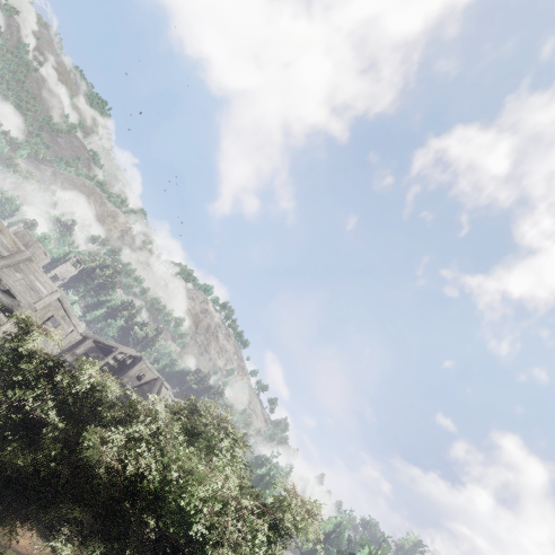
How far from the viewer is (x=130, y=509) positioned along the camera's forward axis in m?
7.59

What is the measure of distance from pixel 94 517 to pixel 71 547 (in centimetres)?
97

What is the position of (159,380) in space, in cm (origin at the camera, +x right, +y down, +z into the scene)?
(-942, 826, 2715)

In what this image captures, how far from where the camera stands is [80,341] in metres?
39.9

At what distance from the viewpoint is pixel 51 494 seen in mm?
7766

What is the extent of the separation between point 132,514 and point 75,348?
1477 inches

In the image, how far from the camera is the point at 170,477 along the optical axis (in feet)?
26.4

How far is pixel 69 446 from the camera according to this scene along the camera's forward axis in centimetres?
888

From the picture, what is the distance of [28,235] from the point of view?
1727 inches

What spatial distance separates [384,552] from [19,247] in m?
30.4

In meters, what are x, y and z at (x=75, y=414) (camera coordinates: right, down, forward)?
(-5.90, 4.01, 9.71)

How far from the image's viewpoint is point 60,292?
18.8m

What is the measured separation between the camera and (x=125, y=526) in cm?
797

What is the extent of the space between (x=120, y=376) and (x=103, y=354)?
606cm

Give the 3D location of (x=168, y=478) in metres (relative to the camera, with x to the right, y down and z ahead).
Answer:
(-2.72, 5.00, 8.33)

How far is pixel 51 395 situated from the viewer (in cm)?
947
